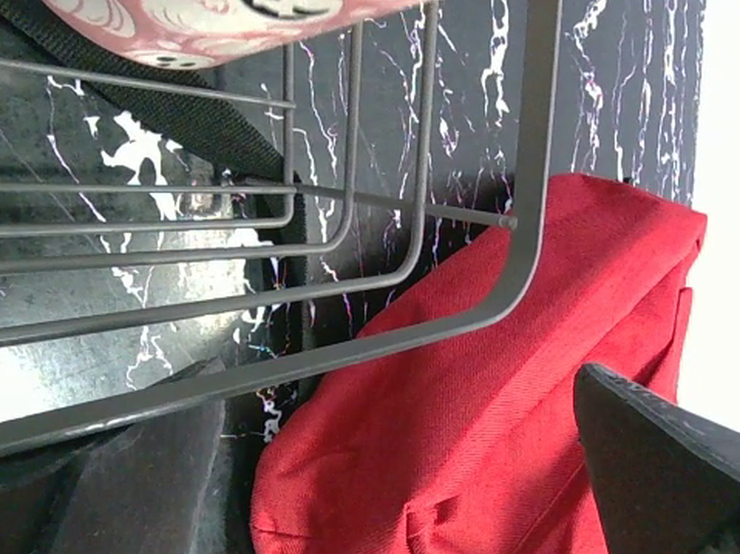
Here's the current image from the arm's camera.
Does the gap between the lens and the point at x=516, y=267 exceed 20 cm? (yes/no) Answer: no
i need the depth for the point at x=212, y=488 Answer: Depth: 24.4 cm.
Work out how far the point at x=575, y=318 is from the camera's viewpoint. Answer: 25.6 cm from the camera.
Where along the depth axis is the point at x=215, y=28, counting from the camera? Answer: 13.5 cm or so.
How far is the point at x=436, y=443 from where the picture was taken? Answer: About 21.7 cm from the camera.
